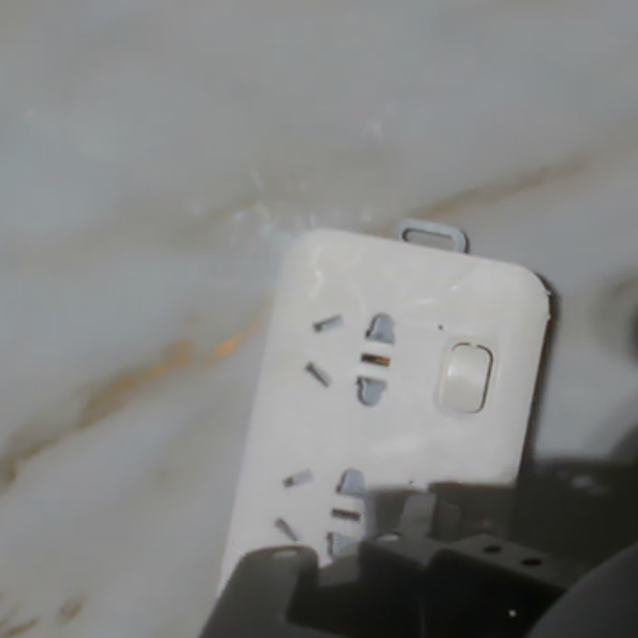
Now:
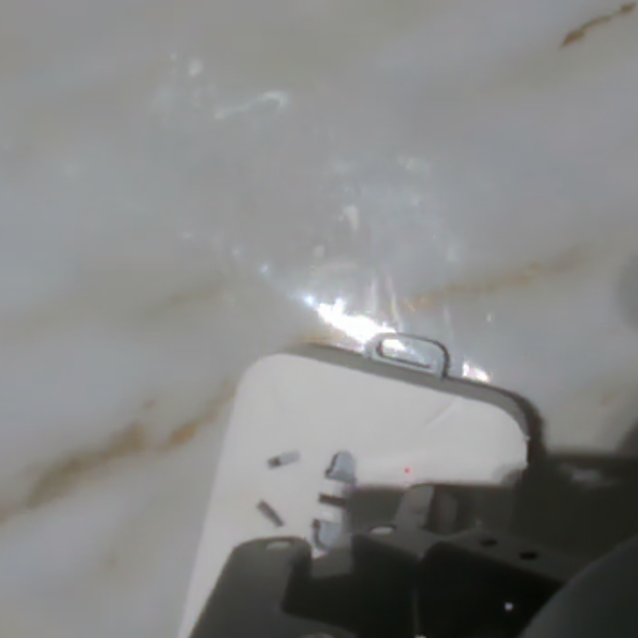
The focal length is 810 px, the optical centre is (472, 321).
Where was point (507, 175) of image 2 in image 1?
[516, 87]
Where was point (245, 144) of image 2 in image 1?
[270, 69]
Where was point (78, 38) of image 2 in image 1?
out of view
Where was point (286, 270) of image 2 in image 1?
[314, 185]
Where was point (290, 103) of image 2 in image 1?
[310, 29]
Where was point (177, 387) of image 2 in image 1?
[215, 300]
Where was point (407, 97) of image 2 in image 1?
[420, 20]
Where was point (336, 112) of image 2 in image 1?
[355, 36]
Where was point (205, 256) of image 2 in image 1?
[237, 175]
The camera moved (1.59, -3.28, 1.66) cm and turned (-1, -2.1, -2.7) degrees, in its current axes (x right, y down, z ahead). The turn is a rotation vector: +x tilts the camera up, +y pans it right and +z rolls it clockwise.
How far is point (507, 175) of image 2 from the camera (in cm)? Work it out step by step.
Match in image 1: (516, 87)
Lens distortion: small
Corrected for the turn = (516, 87) rotated by (1, 2.1, 2.7) degrees = (558, 74)
Shift in y = 74 - 175 = -101 px
Pixels from centre = 74 - 321 = -247 px
Depth = (focal length * move down - pixels from centre * move ahead) / shift = (810 * (-3.28) - (-247) * 1.66) / (-101) = (-2656.8 - (-410.02)) / (-101) = -2246.78 / (-101) = 22.2 cm
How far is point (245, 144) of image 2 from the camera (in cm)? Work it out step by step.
Match in image 1: (270, 69)
Lens distortion: small
Corrected for the turn = (270, 69) rotated by (1, 2.1, 2.7) degrees = (313, 47)
Shift in y = 47 - 144 = -97 px
Pixels from centre = 47 - 321 = -274 px
Depth = (focal length * move down - pixels from centre * move ahead) / shift = (810 * (-3.28) - (-274) * 1.66) / (-97) = (-2656.8 - (-454.84)) / (-97) = -2201.96 / (-97) = 22.7 cm
